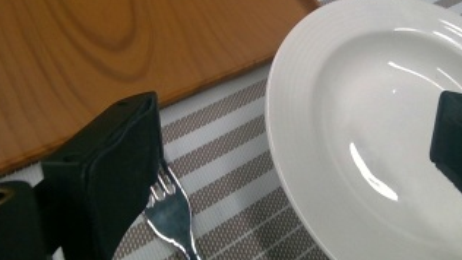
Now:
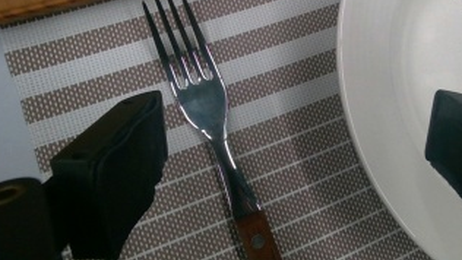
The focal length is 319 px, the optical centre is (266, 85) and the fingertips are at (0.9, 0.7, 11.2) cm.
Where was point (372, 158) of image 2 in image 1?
[318, 224]
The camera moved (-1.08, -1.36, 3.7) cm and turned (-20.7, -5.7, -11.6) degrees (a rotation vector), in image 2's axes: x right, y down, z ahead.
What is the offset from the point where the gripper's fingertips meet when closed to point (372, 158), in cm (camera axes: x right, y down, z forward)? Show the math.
In image 1: (318, 224)
Lens distortion: small
With the camera's turn undone = (318, 224) rotated by (20.7, 5.7, 11.6) degrees = (329, 113)
Parallax in y = 113 - 158 = -45 px
Pixels from centre = 113 - 85 = 28 px
Depth = (focal length * move down - pixels from centre * move ahead) / parallax = (319 * (-1.36) - 28 * 3.7) / (-45) = (-433.84 - 103.6) / (-45) = -537.44 / (-45) = 11.9 cm
Right of the camera = (x - centre x) * depth / focal length = (372 - 266) * 11.9 / 319 = 4.0 cm
Down from the camera = (y - centre y) * depth / focal length = (158 - 85) * 11.9 / 319 = 2.7 cm
Offset = (right, down, depth) - fingertips = (4.0, 2.7, 11.9) - (0.9, 0.7, 11.2) = (3.1, 2.0, 0.7) cm
Between the fingers? no
